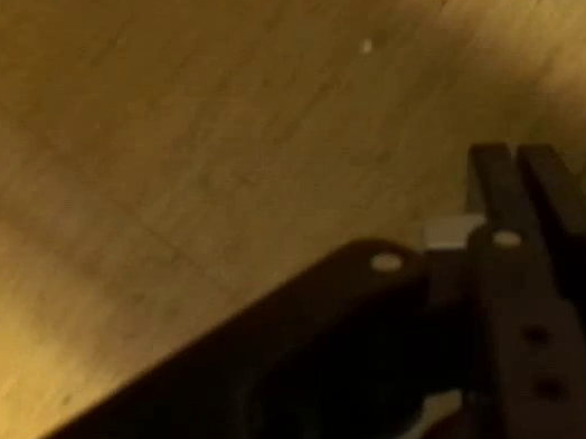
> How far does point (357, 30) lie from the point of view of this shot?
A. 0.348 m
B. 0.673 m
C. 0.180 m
C
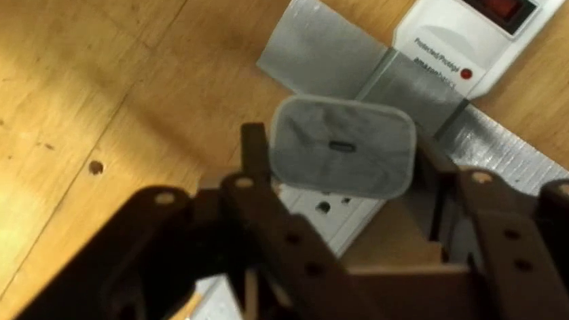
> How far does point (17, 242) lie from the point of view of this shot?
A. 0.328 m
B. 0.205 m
A
